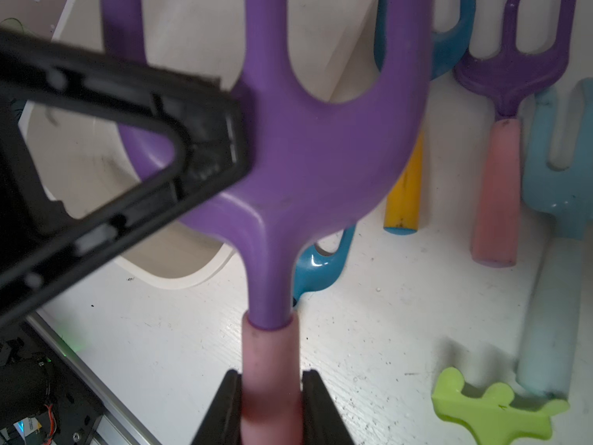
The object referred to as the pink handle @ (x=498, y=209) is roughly 103mm long.
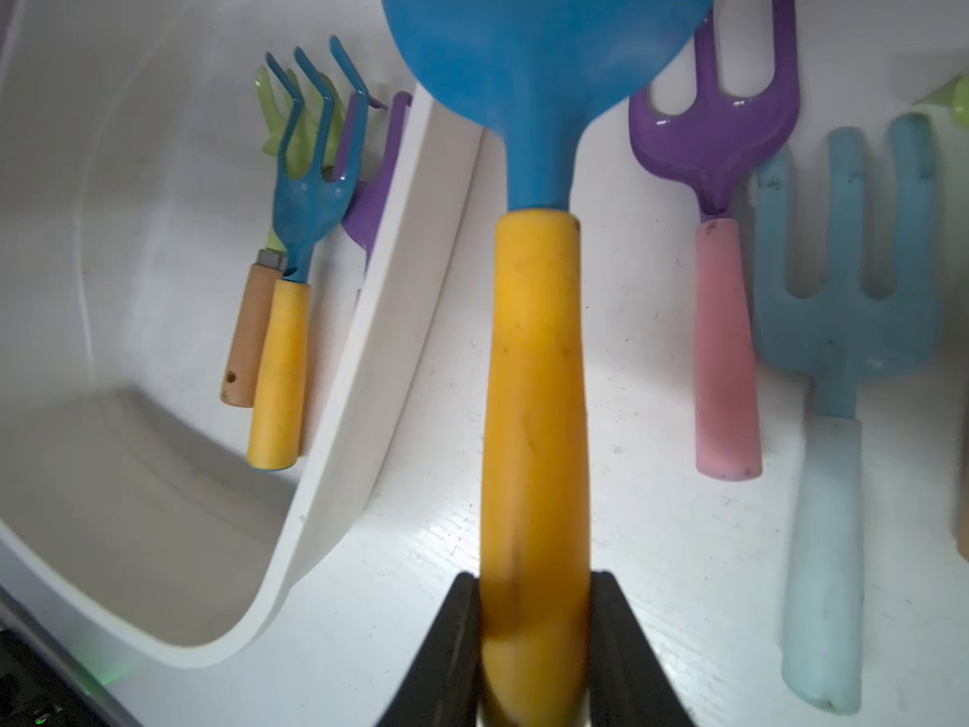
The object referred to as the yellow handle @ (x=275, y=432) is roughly 98mm long.
